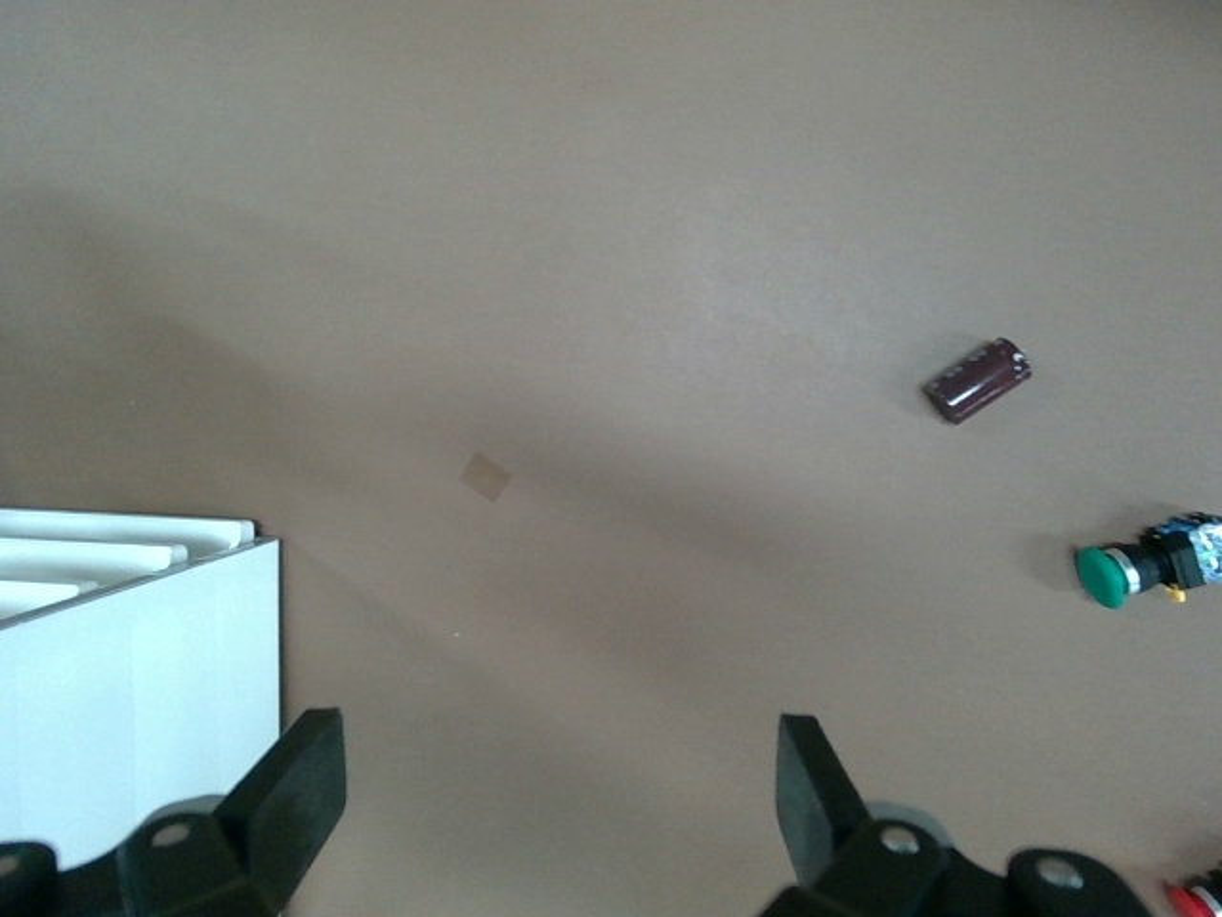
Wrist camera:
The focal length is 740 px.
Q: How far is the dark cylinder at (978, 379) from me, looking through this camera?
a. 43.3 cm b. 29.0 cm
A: a. 43.3 cm
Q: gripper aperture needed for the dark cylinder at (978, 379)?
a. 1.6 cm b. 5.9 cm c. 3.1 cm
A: c. 3.1 cm
